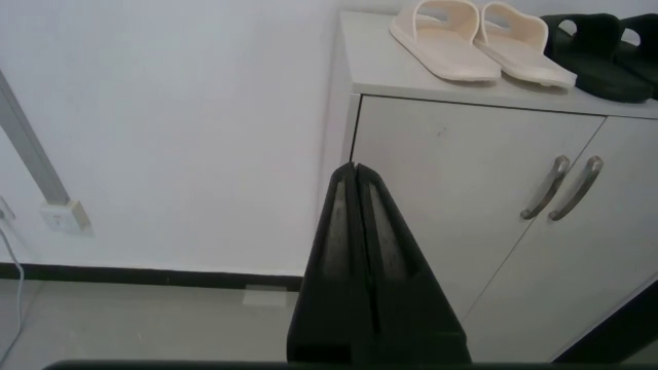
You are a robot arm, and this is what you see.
A straight line from the spot at x=356, y=51 to the white flat-panel two-door cabinet at x=463, y=195 would be 14 centimetres long.
The white flat-panel two-door cabinet at x=463, y=195 is at a depth of 27 centimetres.
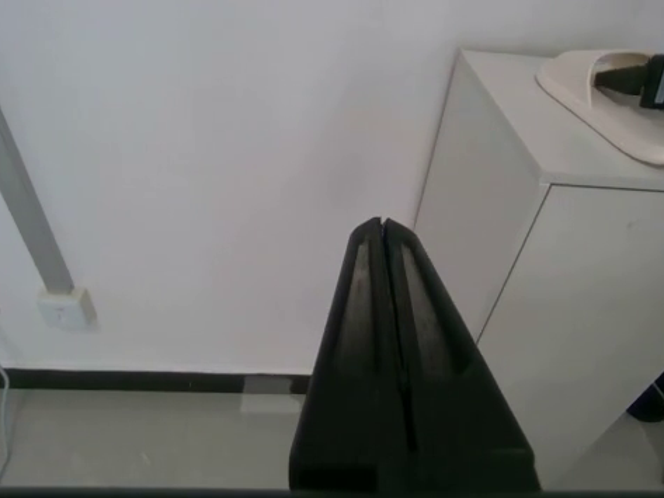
A straight line from the cream slippers at x=628, y=115 to the spot at x=451, y=101 would be 15 centimetres long.
The cream slippers at x=628, y=115 is at a depth of 27 centimetres.
